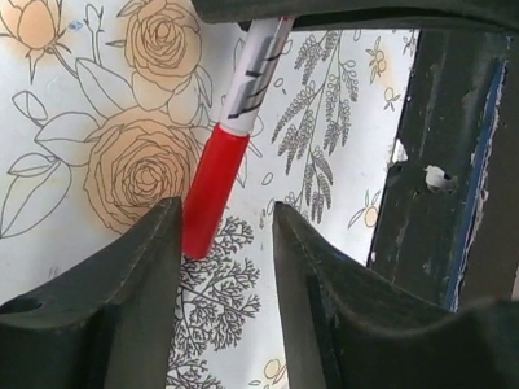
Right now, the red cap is 0.7 inches from the gripper tips.
